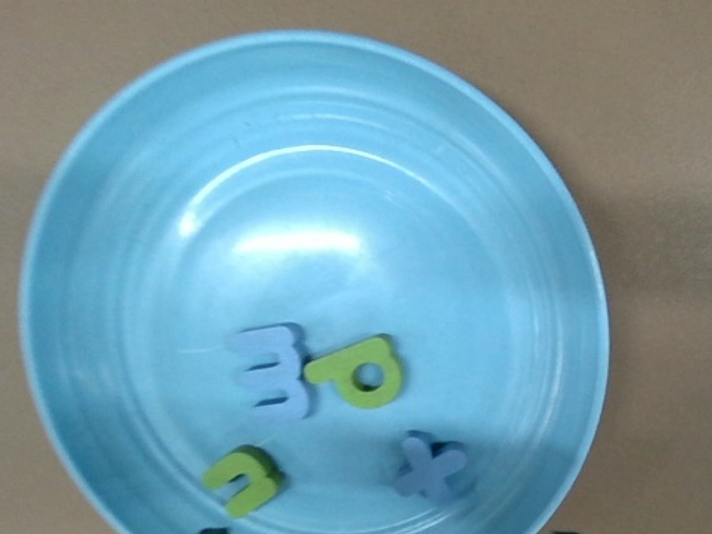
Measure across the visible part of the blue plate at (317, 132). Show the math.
True span ≈ 19.7 cm
Opposite edges: (45, 188), (585, 458)
Span in pixels = √((585 - 45)² + (458 - 188)²) = 604 px
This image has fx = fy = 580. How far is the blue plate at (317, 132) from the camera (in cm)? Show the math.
Depth = focal length × true span / span in pixels = 580 × 19.7 / 604 = 18.9 cm
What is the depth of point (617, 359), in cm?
21.1
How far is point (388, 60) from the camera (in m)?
0.168
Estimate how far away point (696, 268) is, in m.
0.202
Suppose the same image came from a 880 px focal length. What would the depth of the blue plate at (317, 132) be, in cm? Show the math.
Depth = focal length × true span / span in pixels = 880 × 19.7 / 604 = 28.7 cm
